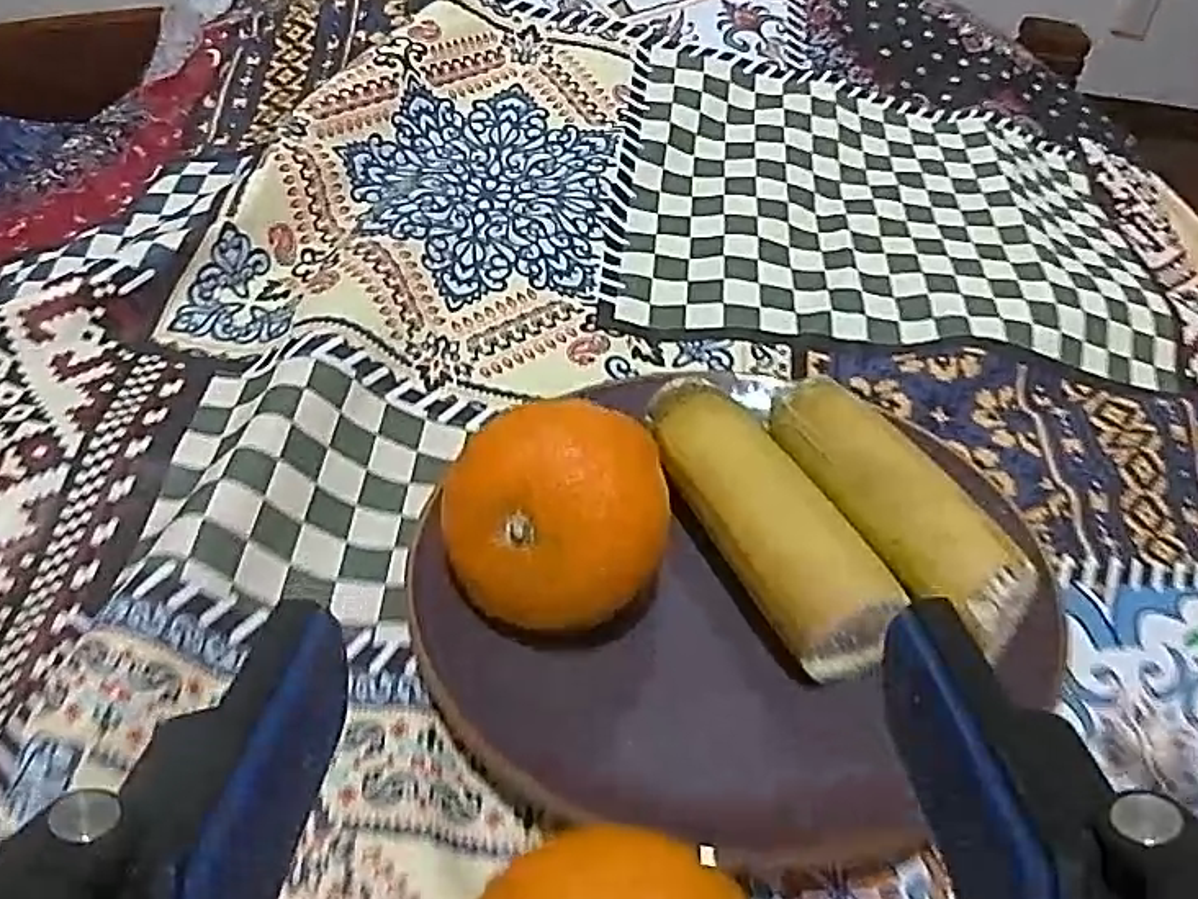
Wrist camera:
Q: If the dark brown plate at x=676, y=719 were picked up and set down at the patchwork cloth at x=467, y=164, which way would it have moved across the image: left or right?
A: Left.
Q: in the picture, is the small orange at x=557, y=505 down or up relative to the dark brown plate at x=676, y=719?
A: Up.
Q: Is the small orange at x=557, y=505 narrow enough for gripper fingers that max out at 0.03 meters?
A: No.
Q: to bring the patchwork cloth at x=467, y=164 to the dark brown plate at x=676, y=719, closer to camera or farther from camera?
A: Closer.
